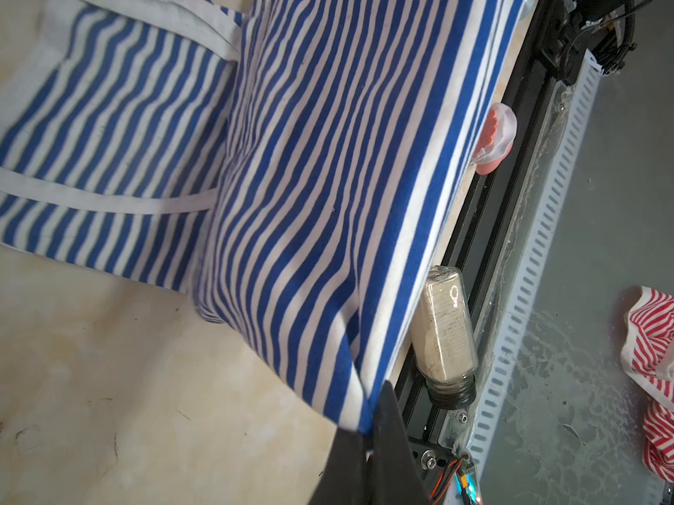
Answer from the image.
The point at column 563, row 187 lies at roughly 31.4 centimetres from the camera.
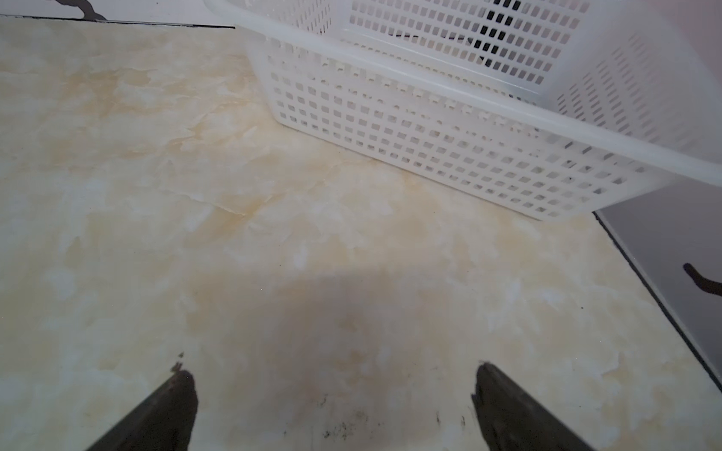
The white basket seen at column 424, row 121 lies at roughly 21.1 centimetres from the camera.
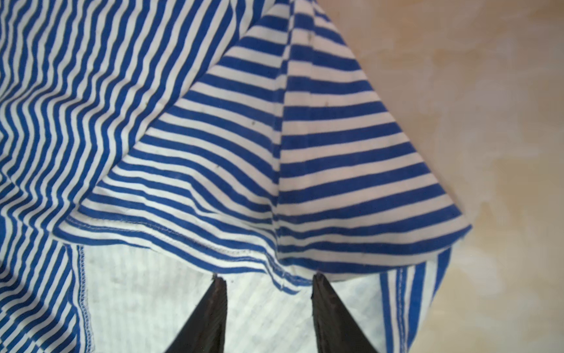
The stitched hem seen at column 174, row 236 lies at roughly 13.5 centimetres from the camera.
